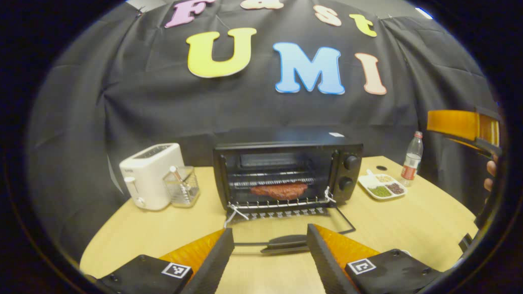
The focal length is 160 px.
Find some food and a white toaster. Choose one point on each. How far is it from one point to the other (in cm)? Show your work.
Food: at (285, 192), depth ≈ 37.9 cm
White toaster: at (146, 165), depth ≈ 35.1 cm
Difference across the image ≈ 37.7 cm
Depth difference = 37.9 − 35.1 = 2.8 cm
Straight-line distance = √(difference across the image² + depth difference²) = √(37.7² + 2.8²) = 37.8 cm
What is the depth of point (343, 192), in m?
0.390
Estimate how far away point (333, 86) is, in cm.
68.7
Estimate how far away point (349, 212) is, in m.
0.379
